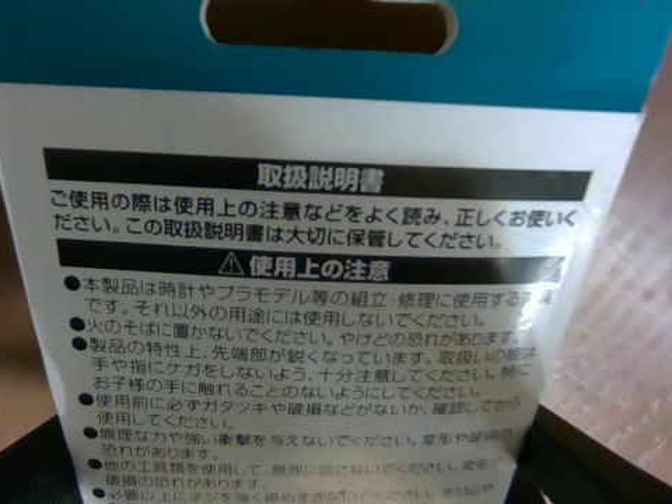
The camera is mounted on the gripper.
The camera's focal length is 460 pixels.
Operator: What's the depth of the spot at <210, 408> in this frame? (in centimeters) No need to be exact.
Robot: 6 cm
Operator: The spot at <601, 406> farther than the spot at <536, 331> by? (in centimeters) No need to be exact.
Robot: 5 cm
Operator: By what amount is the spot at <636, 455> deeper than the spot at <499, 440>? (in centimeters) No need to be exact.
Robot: 5 cm
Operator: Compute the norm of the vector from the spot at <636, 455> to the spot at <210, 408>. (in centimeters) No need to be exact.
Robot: 12 cm
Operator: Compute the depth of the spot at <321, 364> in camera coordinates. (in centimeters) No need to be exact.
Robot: 6 cm
